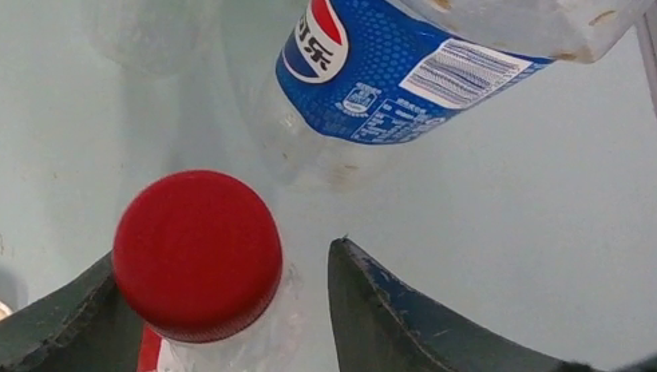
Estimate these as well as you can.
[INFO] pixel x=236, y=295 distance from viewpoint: 0.091 m
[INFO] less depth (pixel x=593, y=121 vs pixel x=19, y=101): pixel x=19, y=101
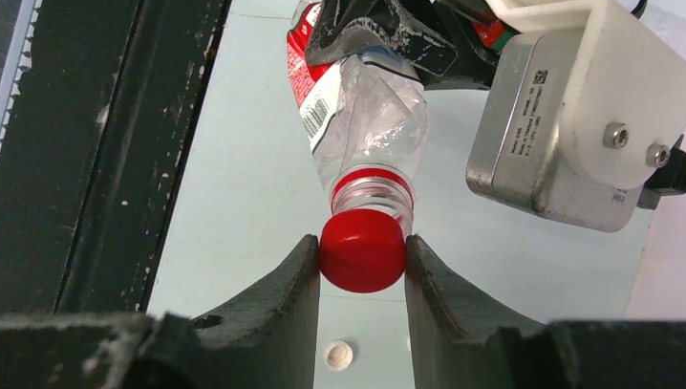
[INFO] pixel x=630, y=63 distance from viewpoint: 0.079 m
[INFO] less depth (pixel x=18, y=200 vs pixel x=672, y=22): pixel x=18, y=200
